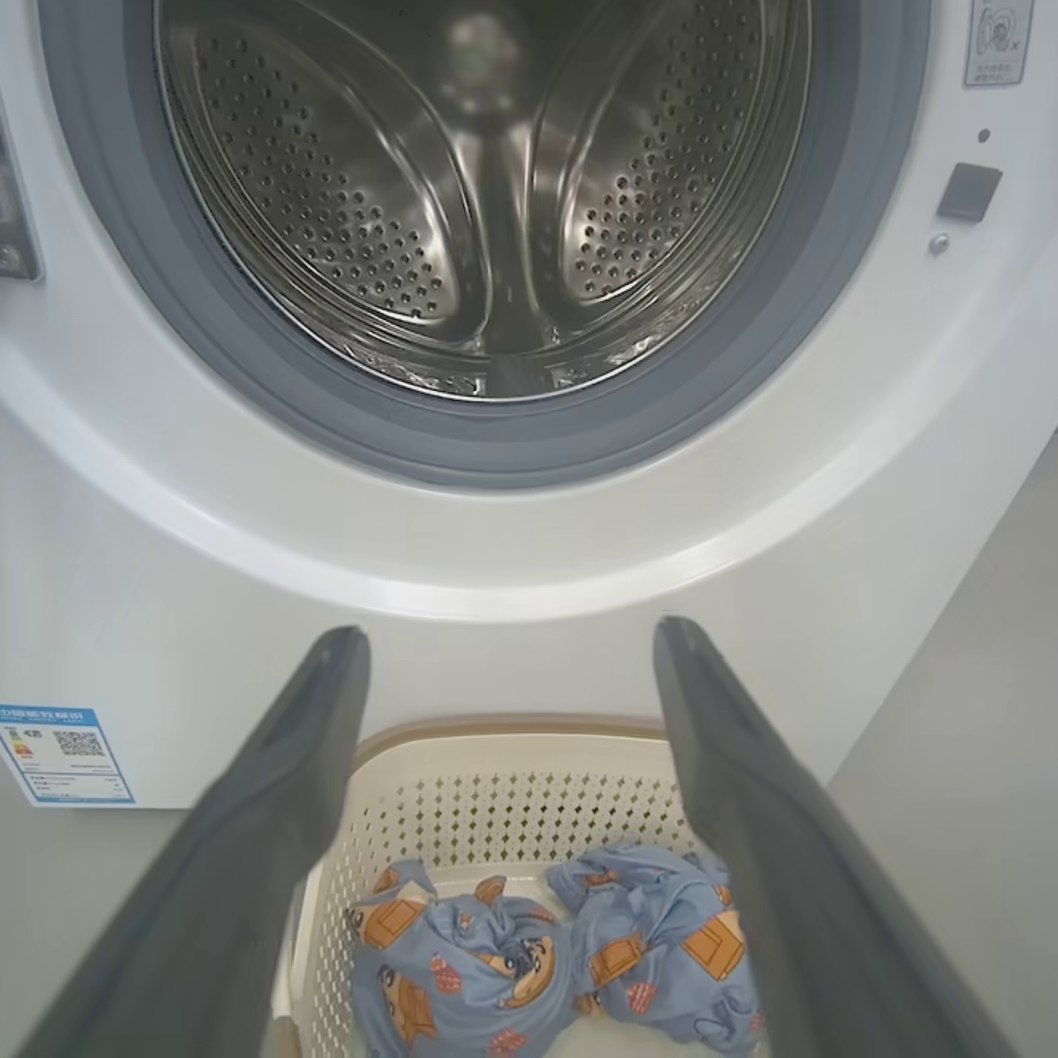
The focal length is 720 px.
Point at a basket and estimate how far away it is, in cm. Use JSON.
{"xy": [482, 798], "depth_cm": 49.4}
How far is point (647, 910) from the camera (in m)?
0.45
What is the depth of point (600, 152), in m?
0.31
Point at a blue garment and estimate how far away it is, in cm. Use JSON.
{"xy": [463, 989], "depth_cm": 37.8}
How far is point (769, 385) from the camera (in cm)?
36.3
